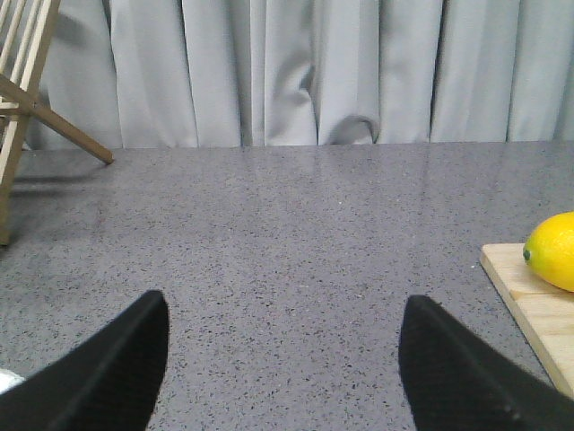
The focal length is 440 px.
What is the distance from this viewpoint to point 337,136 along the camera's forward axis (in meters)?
0.72

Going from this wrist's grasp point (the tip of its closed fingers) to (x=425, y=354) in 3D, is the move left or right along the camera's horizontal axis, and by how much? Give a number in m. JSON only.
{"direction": "right", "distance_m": 0.031}

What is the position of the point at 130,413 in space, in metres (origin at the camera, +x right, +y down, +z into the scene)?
(-0.032, 0.044, 0.090)

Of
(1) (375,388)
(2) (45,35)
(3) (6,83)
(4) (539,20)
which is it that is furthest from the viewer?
(4) (539,20)

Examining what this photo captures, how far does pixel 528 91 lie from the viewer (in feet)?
2.23

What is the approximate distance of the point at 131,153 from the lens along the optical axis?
734 millimetres

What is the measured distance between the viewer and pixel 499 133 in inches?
27.94

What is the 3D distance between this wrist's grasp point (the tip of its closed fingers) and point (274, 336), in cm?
25.5

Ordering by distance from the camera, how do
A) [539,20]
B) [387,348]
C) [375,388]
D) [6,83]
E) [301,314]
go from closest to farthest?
[375,388] < [387,348] < [301,314] < [6,83] < [539,20]

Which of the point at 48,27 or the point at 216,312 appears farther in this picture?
the point at 48,27

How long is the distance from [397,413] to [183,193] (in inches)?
15.61

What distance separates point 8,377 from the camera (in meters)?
0.32

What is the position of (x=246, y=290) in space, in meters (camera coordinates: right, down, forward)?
(-0.038, 0.086, 0.411)

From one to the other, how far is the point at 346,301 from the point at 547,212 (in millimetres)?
284

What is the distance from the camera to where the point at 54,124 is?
0.55 metres

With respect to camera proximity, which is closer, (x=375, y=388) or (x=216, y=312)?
(x=375, y=388)

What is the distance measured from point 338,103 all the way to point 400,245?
30.1 centimetres

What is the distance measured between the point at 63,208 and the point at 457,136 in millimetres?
588

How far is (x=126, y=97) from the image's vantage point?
0.71m

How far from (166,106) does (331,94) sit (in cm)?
26.5

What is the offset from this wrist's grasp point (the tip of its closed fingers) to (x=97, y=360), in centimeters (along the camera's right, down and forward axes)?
(-3.3, -0.4, -3.7)

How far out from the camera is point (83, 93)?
707mm

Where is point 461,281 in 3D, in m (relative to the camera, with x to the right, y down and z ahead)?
(0.160, 0.077, 0.409)

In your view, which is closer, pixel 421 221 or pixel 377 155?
pixel 421 221

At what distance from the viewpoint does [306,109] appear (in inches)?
28.35

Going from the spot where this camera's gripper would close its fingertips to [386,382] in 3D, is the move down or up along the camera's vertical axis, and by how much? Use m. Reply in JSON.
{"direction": "down", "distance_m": 0.098}
